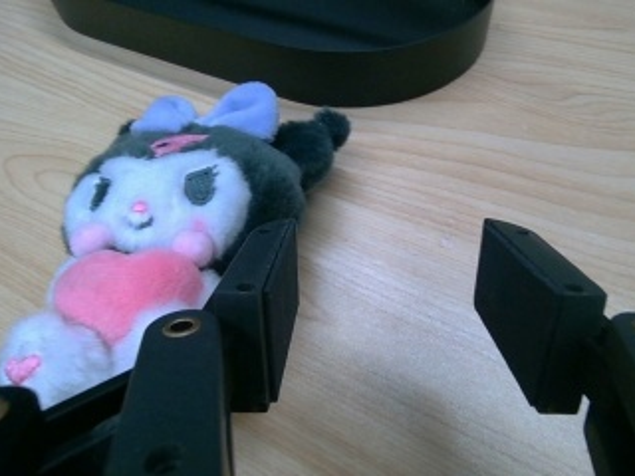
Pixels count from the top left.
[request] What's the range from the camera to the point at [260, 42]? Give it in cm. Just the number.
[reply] 19.9
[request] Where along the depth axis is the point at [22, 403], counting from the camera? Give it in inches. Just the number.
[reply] 2.4
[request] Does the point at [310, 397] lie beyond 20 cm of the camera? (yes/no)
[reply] no
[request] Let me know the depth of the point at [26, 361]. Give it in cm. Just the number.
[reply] 9.3
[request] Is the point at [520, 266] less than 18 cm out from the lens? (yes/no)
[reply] yes
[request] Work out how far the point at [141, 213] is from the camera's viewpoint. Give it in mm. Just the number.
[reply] 120
